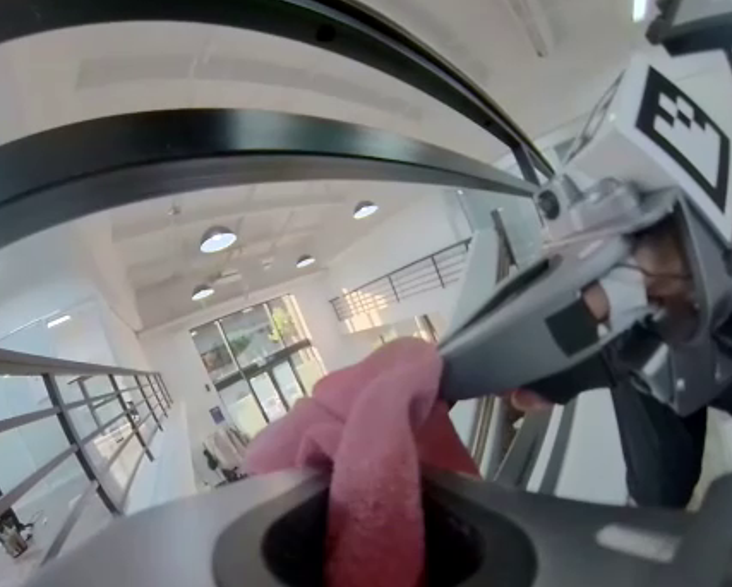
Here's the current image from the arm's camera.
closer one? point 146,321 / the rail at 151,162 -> The rail at 151,162.
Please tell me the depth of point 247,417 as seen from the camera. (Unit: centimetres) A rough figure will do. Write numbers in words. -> Six hundred seven centimetres.
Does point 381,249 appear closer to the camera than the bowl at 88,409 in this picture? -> Not found.
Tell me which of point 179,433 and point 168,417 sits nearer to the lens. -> Point 179,433.
